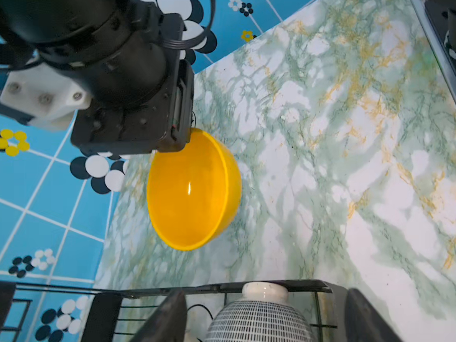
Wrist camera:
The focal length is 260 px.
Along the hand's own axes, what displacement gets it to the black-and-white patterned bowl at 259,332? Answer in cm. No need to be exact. left: 0; down: 12; forward: 6
